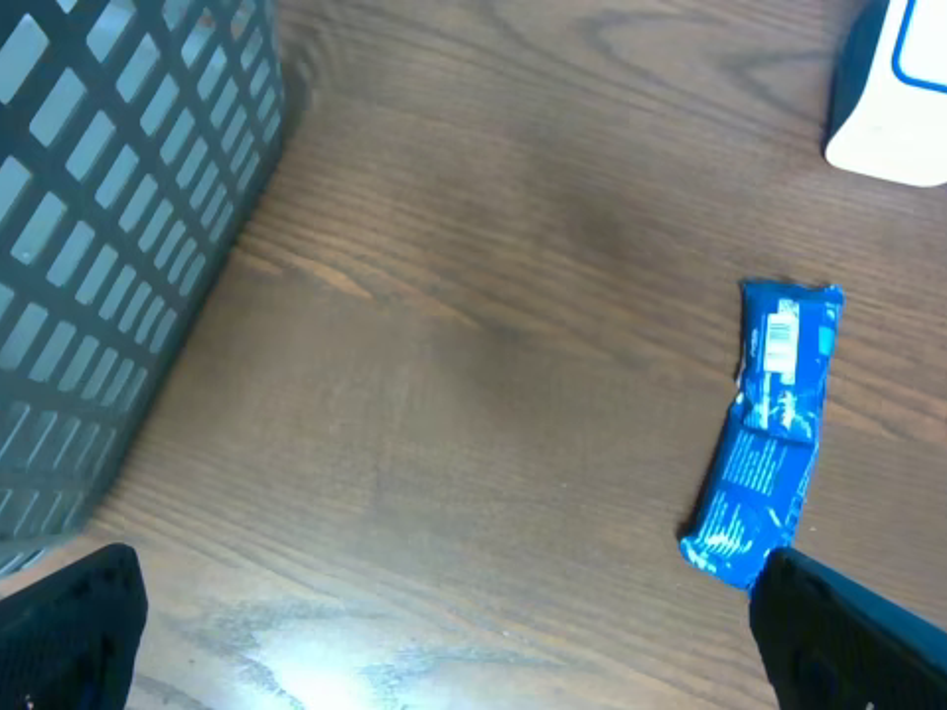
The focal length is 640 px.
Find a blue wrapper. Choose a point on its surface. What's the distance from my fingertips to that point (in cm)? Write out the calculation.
Where the fingertips would meet: pixel (437, 582), depth ≈ 9.5 cm
Blue wrapper: pixel (770, 440), depth ≈ 37.5 cm
Ahead = object depth − fingertip depth = 37.5 − 9.5 = 28.0 cm
Right of the fingertips ≈ 19.3 cm
Down from the fingertips ≈ 1.6 cm
Distance = √(ahead² + right² + down²) = √(28.0² + 19.3² + 1.6²) = 34.0 cm
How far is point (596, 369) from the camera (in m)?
0.410
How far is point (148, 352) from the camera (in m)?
0.354
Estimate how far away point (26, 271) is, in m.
0.226
